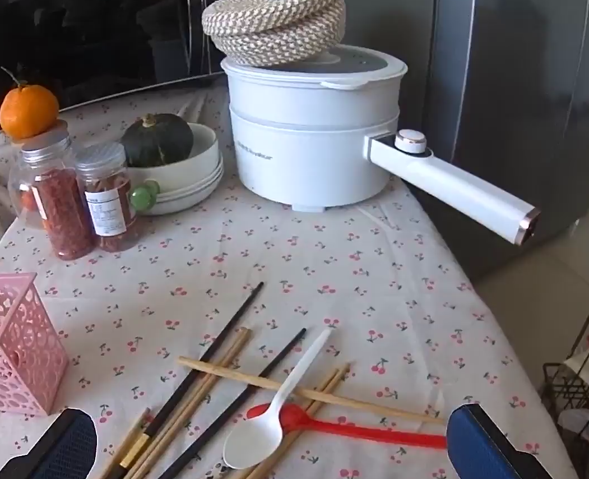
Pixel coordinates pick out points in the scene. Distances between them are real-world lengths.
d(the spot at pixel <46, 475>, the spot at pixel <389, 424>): 27.3 centimetres.
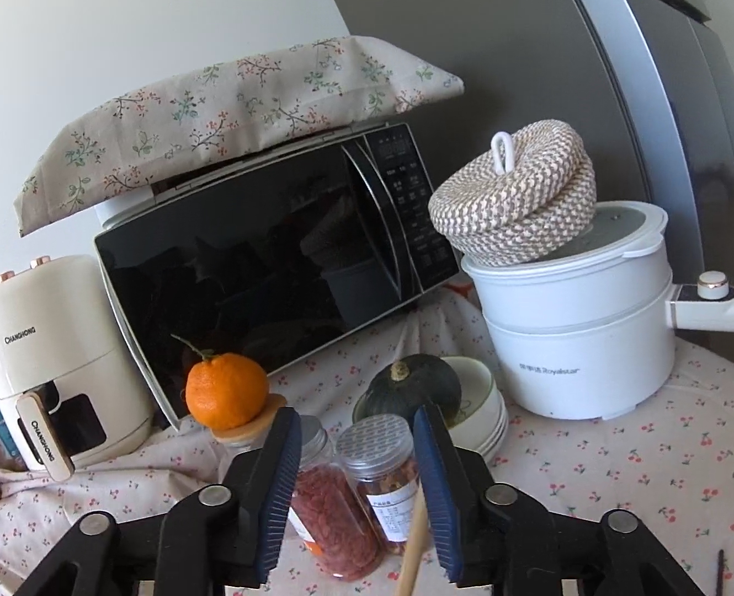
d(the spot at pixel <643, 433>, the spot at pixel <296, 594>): 35.7 centimetres.
